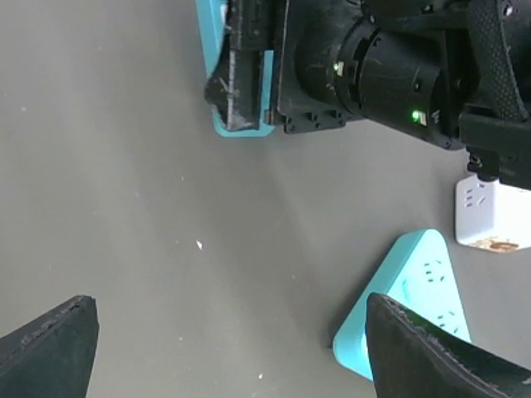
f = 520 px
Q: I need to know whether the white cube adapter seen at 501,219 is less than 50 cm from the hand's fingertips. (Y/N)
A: Y
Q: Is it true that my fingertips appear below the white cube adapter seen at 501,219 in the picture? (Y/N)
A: Y
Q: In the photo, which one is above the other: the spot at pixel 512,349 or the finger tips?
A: the finger tips
